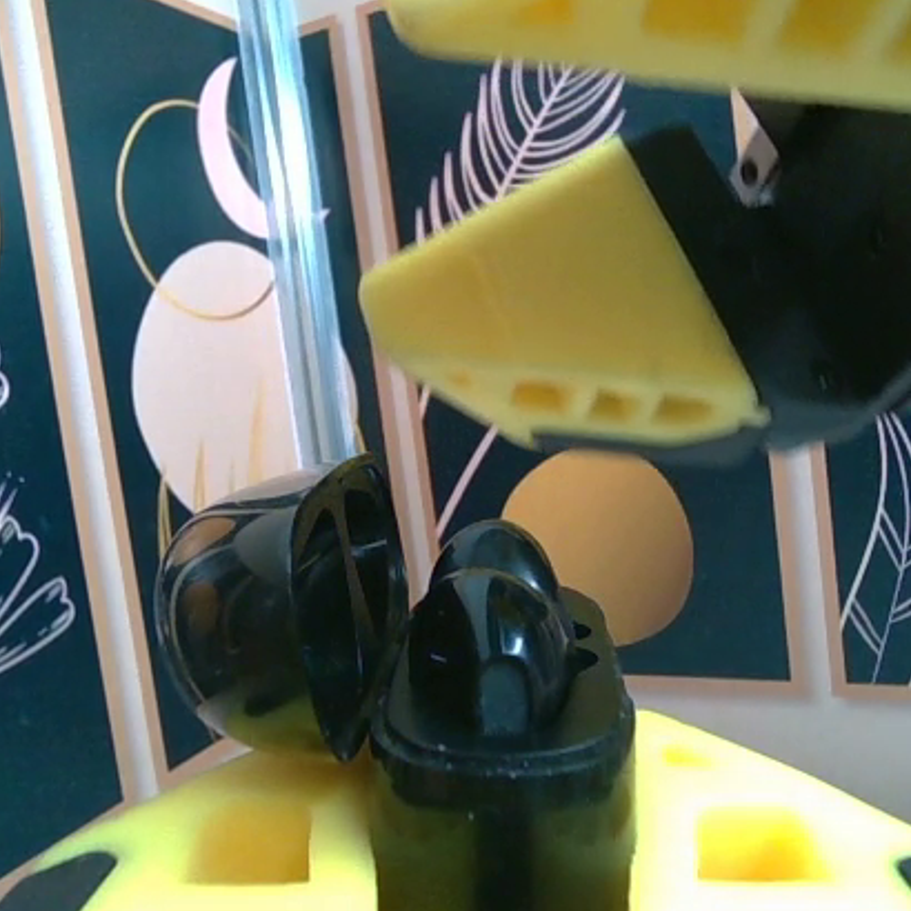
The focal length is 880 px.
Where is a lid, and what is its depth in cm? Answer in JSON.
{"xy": [283, 589], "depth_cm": 7.0}
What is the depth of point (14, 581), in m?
0.568
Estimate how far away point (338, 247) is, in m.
0.831
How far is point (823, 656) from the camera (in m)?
0.694
